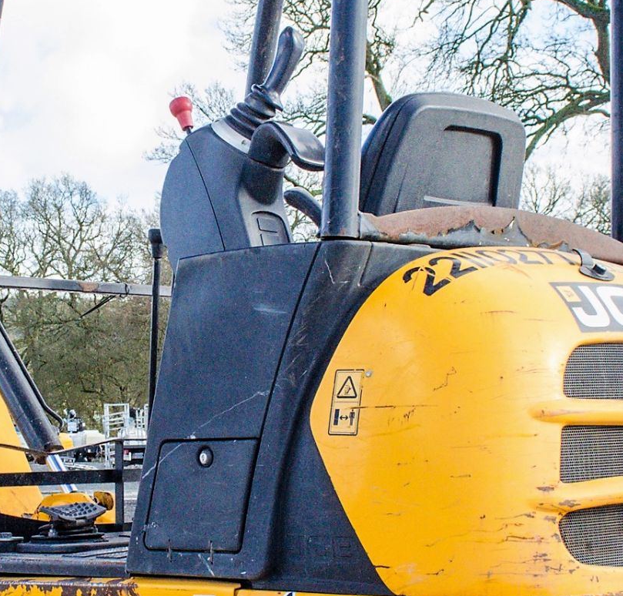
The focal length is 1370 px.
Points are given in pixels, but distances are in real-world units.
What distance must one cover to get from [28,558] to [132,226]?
1741 cm

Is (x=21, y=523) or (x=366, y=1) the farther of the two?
(x=21, y=523)

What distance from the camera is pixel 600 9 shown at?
74.3 feet

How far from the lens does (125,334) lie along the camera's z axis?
303 inches

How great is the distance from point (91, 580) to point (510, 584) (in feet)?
3.71

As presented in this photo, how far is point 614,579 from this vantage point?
2922 mm

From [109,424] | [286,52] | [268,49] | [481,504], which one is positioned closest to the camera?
[481,504]

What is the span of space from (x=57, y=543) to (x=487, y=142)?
1697 mm

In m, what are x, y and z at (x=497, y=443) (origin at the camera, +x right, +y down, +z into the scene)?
(0.37, 0.30, 2.81)

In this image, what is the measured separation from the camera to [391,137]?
3.31m

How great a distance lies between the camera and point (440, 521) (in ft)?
9.22

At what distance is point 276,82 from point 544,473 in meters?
1.42

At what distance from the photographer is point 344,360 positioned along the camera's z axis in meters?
3.00

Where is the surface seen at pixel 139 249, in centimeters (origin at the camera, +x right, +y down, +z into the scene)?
(-212, -60, 1671)

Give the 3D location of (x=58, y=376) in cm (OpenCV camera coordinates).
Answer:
(-424, 133, 2274)

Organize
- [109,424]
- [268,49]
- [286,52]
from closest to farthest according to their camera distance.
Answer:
[286,52] < [268,49] < [109,424]

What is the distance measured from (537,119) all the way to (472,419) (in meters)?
19.0

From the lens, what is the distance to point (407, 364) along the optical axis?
9.48 feet

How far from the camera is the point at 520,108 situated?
21.4 m

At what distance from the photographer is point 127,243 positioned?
17.5 m

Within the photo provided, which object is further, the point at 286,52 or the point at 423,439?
the point at 286,52

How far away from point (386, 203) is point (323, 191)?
26 cm

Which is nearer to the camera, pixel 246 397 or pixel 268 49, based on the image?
pixel 246 397
